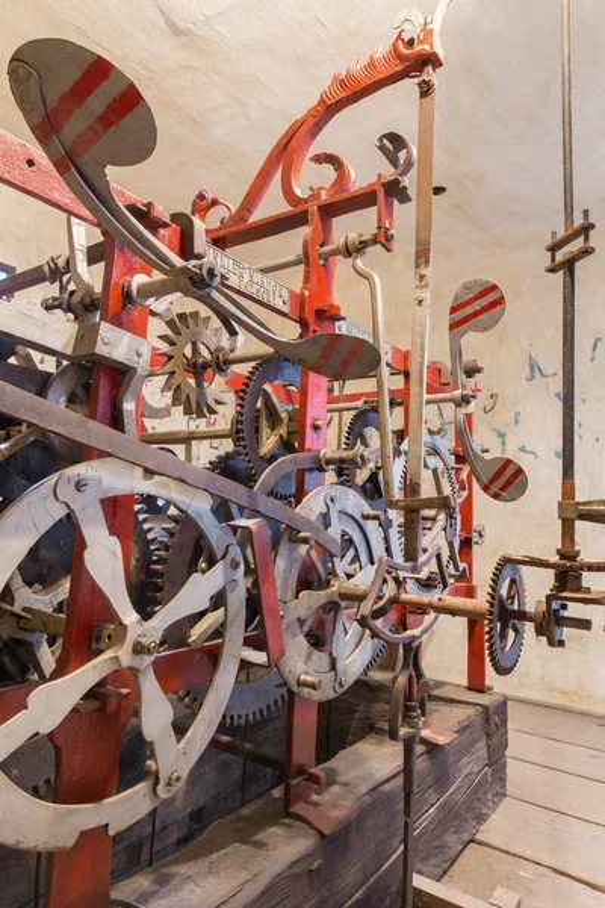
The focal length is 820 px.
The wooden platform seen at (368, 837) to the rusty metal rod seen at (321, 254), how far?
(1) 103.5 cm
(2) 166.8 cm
(1)
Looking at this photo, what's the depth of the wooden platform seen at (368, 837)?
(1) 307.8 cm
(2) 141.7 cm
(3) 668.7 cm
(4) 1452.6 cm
(2)
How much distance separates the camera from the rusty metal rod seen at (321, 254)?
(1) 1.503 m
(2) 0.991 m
(1)
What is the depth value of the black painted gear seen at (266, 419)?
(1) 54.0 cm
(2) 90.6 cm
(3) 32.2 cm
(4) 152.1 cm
(4)
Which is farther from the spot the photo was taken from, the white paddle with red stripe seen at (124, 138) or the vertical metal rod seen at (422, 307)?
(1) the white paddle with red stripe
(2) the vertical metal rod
(2)
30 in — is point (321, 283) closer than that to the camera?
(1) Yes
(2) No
(2)
